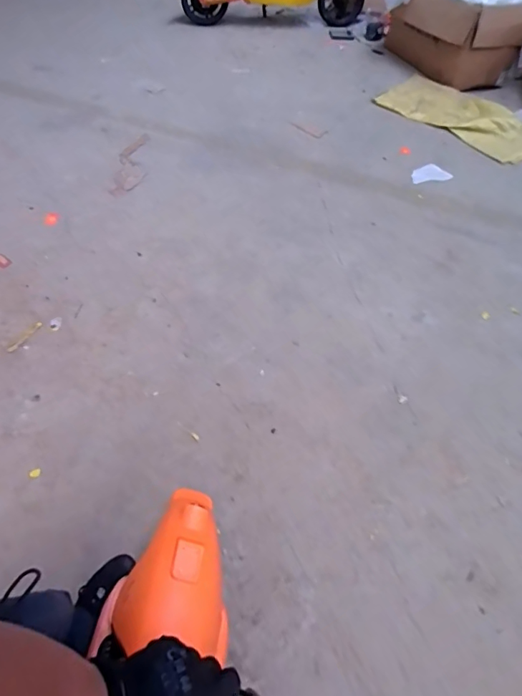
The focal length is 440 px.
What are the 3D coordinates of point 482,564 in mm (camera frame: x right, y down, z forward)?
(584, 551, 1345)

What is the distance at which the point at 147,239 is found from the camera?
5.899ft

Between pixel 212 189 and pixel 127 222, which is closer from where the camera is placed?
pixel 127 222

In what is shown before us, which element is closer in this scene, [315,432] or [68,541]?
[68,541]

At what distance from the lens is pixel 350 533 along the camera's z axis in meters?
1.350

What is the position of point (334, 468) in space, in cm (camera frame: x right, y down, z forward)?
(21.6, 34.0, 142.6)

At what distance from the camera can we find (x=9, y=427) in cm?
141.5

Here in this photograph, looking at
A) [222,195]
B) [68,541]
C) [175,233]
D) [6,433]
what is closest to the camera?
[68,541]

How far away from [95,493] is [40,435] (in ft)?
0.879

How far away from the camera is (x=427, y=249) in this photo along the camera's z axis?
74.91 inches

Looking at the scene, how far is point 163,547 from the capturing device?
942mm

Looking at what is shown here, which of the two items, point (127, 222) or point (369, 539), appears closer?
point (369, 539)

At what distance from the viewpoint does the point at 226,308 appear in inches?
66.42

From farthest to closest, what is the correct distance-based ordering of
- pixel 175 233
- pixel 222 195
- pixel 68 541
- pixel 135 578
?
pixel 222 195, pixel 175 233, pixel 68 541, pixel 135 578

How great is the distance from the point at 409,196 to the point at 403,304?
2.182 ft

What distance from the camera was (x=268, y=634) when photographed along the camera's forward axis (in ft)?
3.986

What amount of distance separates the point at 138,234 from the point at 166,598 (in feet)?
4.500

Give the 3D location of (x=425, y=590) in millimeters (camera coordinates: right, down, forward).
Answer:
(415, 596, 1295)

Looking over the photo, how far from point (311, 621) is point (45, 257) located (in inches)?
61.92

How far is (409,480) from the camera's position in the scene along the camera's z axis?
143.9cm

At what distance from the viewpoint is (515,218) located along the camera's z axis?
209.7 cm

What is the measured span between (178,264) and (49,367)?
61.8 cm

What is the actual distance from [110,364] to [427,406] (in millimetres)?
1084
